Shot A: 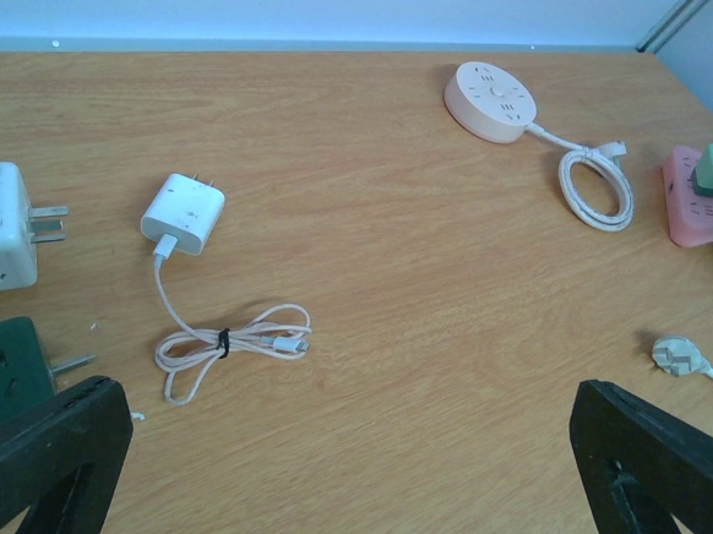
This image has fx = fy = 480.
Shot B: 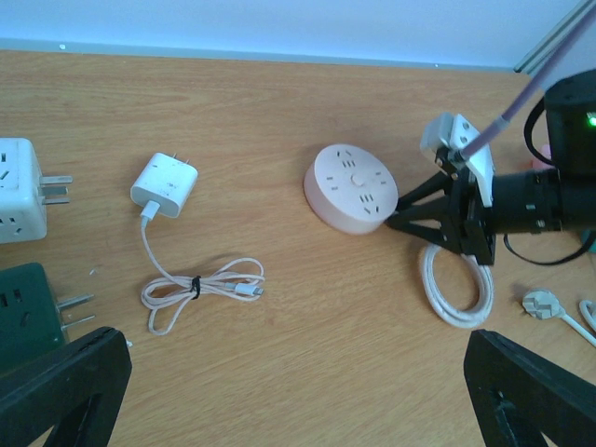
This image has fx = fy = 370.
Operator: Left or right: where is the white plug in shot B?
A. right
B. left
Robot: B
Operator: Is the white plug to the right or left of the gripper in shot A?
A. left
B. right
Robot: A
